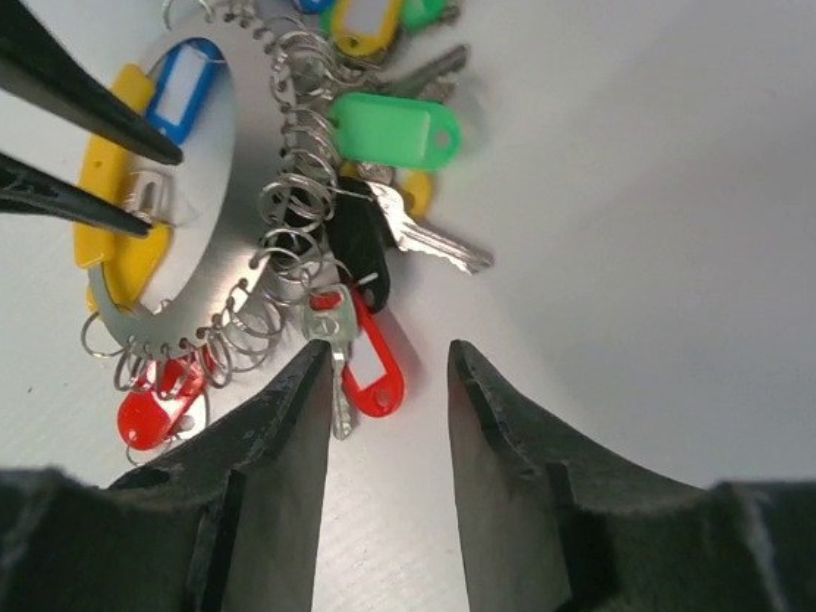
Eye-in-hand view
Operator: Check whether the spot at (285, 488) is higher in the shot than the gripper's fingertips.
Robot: Nope.
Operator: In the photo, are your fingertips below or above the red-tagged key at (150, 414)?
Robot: In the photo, the fingertips are above the red-tagged key at (150, 414).
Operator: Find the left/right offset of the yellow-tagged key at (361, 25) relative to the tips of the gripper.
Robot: It's 0.9 centimeters to the left.
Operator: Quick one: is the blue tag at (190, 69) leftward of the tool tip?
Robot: Yep
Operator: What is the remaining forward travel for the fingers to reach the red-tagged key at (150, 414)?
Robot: 2.8 centimeters forward.
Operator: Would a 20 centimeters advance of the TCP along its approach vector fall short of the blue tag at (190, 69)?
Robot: Nope
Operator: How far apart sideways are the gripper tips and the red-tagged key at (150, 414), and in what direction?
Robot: My estimate is 8.9 centimeters to the left.
